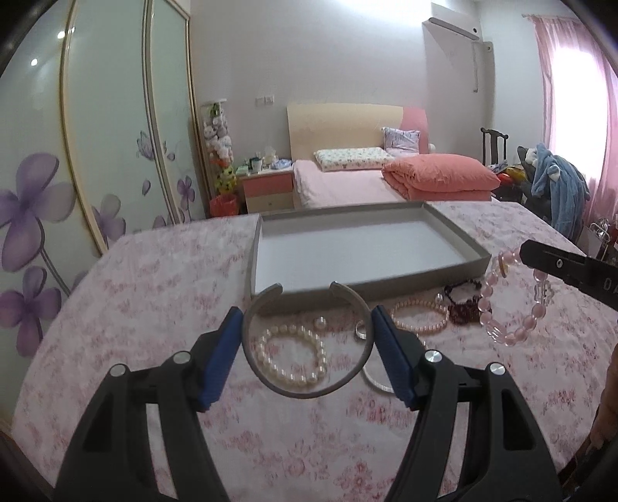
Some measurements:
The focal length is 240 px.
1. How far do you reckon point (296, 448) is from point (299, 226)?
A. 103 in
B. 52 in
C. 13 in
D. 27 in
C.
2. Straight-line distance, point (207, 267) to point (267, 77)?
A. 29 in
B. 50 in
C. 86 in
C.
3. Range to point (267, 77)?
A. 69 in
B. 330 in
C. 151 in
A.
4. Where along the depth axis is point (296, 448), counting from the camera?
A. 8 in
B. 2 in
C. 5 in
D. 3 in
C.
5. Distance from camera: which is greater, point (354, 184) or point (299, 226)?
A. point (299, 226)
B. point (354, 184)
B.
6. i need the depth for point (207, 267)
A. 6 in
B. 3 in
C. 14 in
D. 1 in
C.
7. I'd like to know which is nearer the camera: point (288, 184) or point (389, 432).
A. point (389, 432)
B. point (288, 184)
A.
